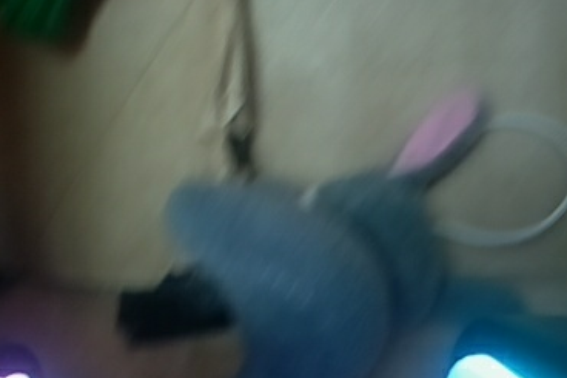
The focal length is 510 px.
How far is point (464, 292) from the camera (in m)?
0.140
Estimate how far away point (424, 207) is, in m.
0.138
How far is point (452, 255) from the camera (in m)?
0.139
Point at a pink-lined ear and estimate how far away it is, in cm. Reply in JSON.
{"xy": [452, 121], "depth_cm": 13.3}
